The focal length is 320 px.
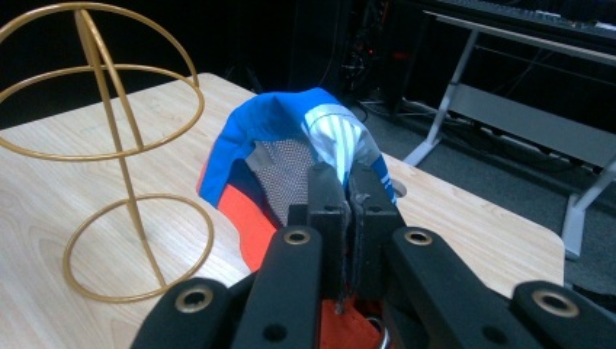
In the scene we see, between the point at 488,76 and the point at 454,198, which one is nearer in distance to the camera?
the point at 454,198

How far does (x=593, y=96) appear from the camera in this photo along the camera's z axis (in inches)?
58.92

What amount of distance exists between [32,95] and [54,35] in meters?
0.220

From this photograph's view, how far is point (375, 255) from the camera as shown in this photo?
0.080 meters

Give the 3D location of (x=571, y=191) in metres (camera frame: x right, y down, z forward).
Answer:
(1.386, 0.089, 1.643)

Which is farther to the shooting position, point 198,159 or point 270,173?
point 198,159

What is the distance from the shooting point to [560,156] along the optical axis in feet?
6.142

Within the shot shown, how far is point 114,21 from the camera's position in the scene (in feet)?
3.871

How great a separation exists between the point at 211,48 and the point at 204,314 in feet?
5.547

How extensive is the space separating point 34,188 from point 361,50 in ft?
6.278

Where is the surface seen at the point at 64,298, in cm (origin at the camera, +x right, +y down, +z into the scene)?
(-24.1, 12.4, 31.1)

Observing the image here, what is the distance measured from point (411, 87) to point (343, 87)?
1.467ft

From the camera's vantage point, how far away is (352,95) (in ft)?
6.720

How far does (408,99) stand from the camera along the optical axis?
6.699 ft

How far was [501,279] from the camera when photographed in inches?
15.52

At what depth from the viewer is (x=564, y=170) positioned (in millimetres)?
1796

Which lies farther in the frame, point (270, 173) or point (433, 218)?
point (433, 218)
